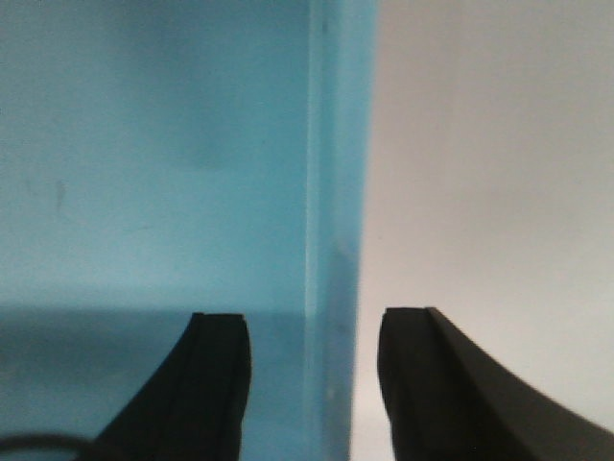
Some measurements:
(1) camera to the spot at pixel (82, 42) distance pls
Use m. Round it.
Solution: 0.16m
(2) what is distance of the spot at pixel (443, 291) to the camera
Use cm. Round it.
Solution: 18cm
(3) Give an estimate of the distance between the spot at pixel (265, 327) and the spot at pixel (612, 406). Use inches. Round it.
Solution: 6in
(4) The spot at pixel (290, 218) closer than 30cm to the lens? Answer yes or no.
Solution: yes
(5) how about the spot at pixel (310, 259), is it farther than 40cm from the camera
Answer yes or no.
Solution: no
